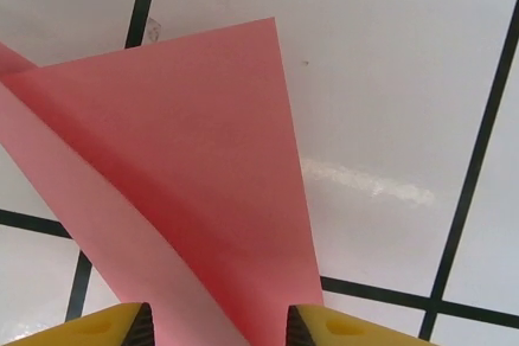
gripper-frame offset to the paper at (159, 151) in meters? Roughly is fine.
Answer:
0.02 meters to the left, then 0.01 meters up, then 0.05 meters forward
